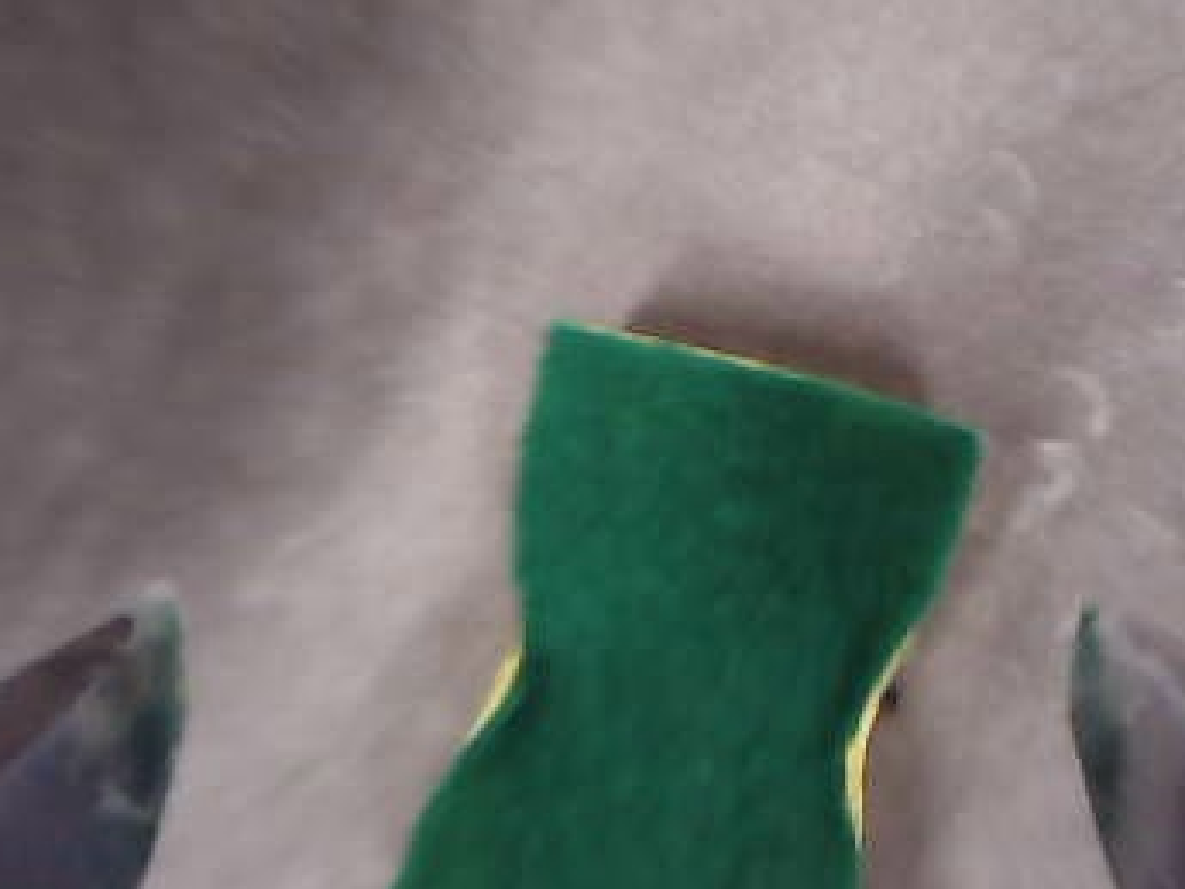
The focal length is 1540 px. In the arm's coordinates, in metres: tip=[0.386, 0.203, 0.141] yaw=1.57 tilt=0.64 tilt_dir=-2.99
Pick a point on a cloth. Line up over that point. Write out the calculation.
Cloth: at (692, 708)
Where the gripper would land: (698, 689)
Offset right in the image ≈ -0.001 m
Offset up in the image ≈ -0.003 m
Image right, in the arm's axes = (cos(yaw), sin(yaw)) = (cos(1.57), sin(1.57)) = (0.001, 1.000)
Image up, in the arm's axes = (-sin(yaw), cos(yaw)) = (-1.000, 0.001)
Move = offset right × image right + offset up × image up = -0.001 × (0.001, 1.000) + (-0.003) × (-1.000, 0.001) = (0.003, -0.001) m
New position = tip + move = (0.386, 0.203) + (0.003, -0.001) = (0.389, 0.202) m
Length of the move = √(0.003² + (-0.001)²) = 0.003 m
Already lined up (within 0.02 m)? 0.003 < 0.02, so yes
